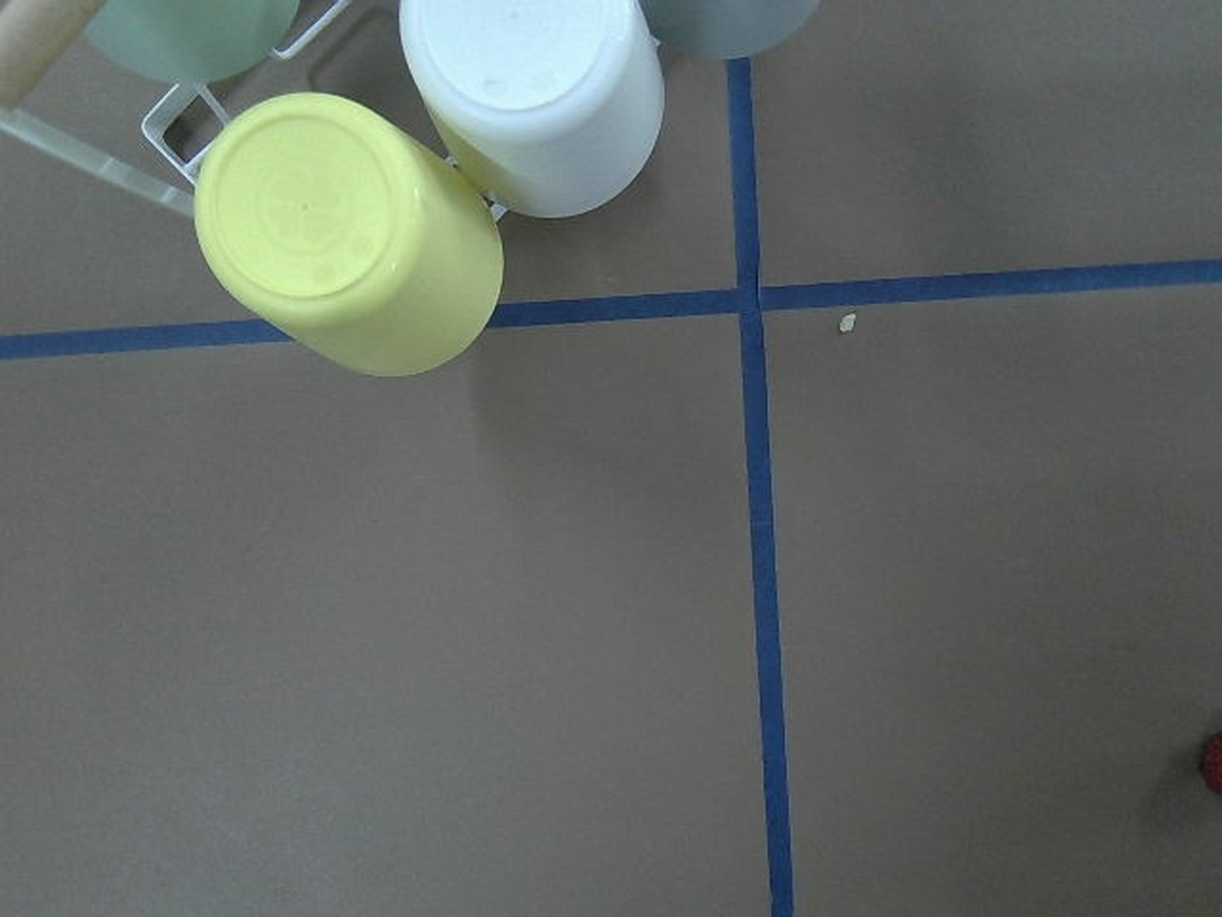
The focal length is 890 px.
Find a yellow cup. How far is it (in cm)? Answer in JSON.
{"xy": [333, 224], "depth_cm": 21.5}
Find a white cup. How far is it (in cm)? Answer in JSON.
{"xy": [541, 90], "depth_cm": 21.5}
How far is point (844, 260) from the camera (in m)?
0.365
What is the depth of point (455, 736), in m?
0.379
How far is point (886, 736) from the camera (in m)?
0.372
